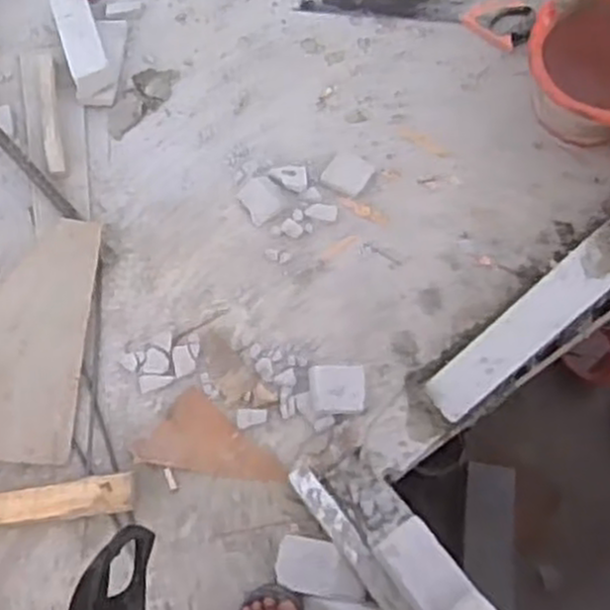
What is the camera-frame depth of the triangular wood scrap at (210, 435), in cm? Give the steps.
Edge pixels: (134, 444), (288, 472)
True size across the view ≈ 25.4 cm
Size in the image = √((288 − 134)² + (472 − 444)²) = 157 px
Focal length ≈ 790 px
Distance from the camera = focal length × true size ÷ size in the image = 790 × 25.4 ÷ 157 = 127.8 cm
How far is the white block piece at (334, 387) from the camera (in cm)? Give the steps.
Edge pixels: (309, 390), (366, 390)
True size across the view ≈ 9.4 cm
Size in the image = 366 − 309 = 57 px
Distance from the camera = focal length × true size ÷ size in the image = 790 × 9.4 ÷ 57 = 130.3 cm
